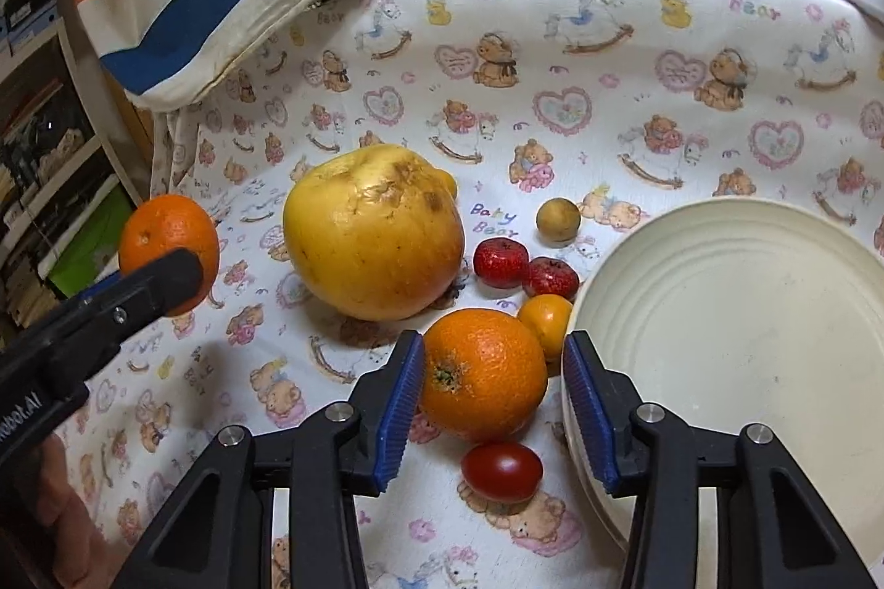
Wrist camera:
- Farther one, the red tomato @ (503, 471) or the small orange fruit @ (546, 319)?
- The small orange fruit
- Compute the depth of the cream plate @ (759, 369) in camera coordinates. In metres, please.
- 0.129 metres
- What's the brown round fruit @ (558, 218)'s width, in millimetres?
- 25 millimetres
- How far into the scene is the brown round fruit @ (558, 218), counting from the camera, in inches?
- 7.9 inches
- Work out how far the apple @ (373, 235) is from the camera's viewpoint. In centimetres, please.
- 14.6 centimetres
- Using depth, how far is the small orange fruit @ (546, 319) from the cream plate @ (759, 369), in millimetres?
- 100 millimetres
